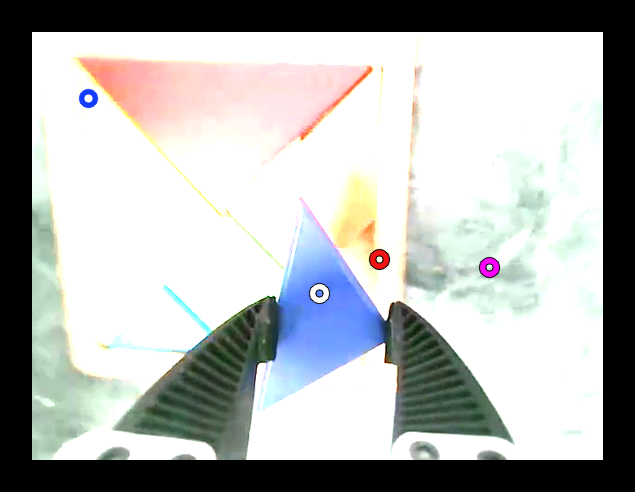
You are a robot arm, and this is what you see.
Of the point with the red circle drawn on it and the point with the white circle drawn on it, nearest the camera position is the point with the white circle drawn on it.
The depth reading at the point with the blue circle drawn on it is 6 in.
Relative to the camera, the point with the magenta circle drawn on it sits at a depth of 6 in.
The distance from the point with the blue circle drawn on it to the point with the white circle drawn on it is 4 in.
